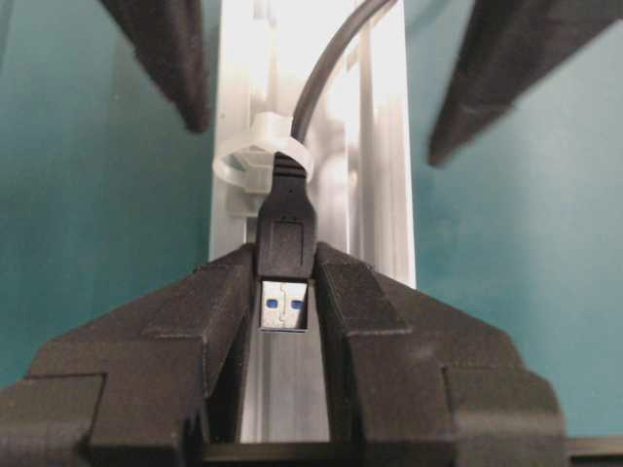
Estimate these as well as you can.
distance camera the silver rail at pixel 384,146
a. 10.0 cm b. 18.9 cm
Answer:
b.
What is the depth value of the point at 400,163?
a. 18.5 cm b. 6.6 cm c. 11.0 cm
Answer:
a.
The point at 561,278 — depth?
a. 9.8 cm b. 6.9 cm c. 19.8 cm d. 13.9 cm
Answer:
c.
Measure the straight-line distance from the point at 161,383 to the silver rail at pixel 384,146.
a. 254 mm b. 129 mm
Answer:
b.
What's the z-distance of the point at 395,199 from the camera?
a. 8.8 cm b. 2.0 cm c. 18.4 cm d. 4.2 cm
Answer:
c.
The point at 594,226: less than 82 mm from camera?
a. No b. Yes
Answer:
a.
